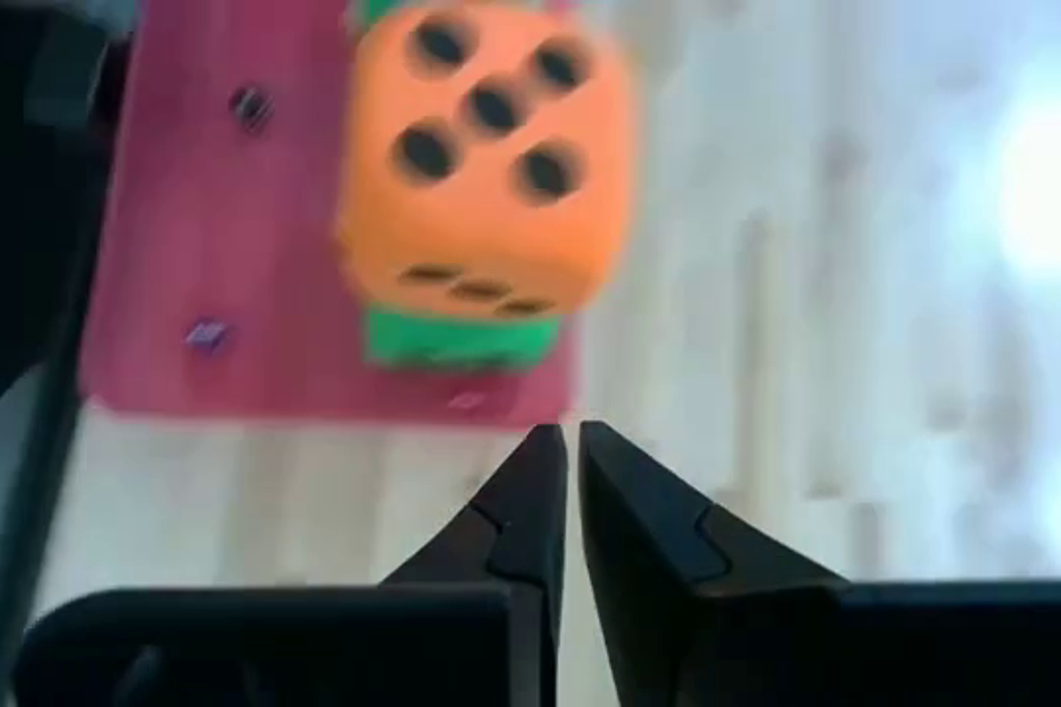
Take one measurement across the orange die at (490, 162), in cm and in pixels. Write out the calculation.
Physical span ≈ 7.9 cm
Opposite edges: (347, 148), (633, 176)
Span in the image = √((633 − 347)² + (176 − 148)²) = 287 px
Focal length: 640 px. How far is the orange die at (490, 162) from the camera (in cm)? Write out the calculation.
Depth = focal length × physical span ÷ span in the image = 640 × 7.9 ÷ 287 = 17.6 cm
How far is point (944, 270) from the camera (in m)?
0.374
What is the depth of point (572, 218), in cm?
17.0
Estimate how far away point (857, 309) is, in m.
0.360
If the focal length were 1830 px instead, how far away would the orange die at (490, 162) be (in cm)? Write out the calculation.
Depth = focal length × physical span ÷ span in the image = 1830 × 7.9 ÷ 287 = 50.4 cm
